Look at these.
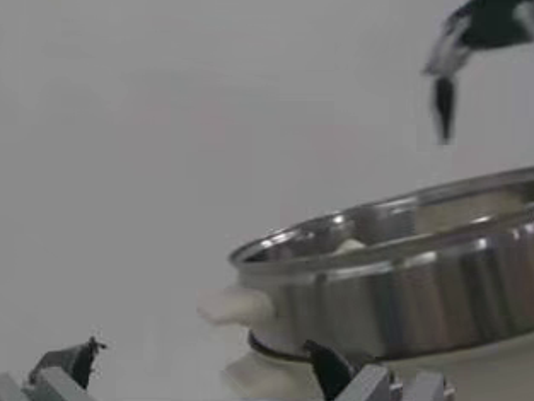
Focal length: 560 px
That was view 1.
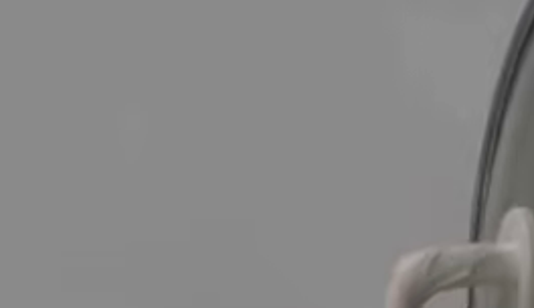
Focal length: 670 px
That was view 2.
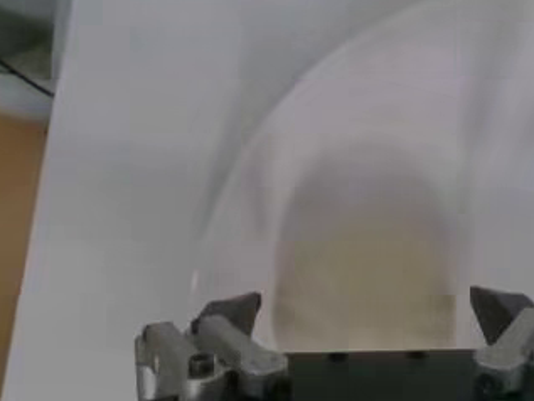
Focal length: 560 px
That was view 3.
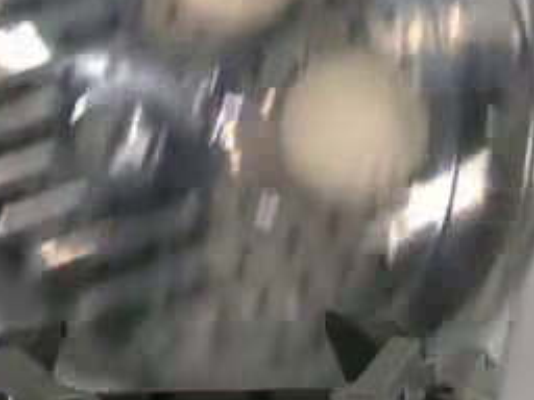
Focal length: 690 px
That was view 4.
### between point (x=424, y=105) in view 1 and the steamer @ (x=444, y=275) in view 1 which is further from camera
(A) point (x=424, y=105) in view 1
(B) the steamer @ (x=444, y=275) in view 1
(A)

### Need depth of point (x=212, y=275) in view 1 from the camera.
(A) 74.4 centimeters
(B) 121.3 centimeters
(A)

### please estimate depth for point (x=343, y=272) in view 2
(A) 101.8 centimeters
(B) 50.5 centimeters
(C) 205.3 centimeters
(B)

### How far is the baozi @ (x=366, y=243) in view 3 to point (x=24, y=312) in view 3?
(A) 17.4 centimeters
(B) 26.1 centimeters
(A)

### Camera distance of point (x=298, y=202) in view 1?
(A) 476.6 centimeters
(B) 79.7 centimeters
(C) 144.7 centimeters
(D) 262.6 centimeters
(B)

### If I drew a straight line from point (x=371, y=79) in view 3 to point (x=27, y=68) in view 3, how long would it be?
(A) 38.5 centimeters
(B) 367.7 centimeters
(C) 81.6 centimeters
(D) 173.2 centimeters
(C)

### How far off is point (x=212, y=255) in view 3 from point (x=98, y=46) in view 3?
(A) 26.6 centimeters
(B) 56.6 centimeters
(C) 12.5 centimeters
(C)

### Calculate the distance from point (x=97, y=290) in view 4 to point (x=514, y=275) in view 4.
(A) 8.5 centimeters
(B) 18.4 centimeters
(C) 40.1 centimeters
(B)

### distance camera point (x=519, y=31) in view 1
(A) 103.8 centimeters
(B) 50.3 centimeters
(B)

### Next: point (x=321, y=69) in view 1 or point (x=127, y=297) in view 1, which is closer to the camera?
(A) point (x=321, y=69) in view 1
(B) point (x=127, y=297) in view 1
(B)

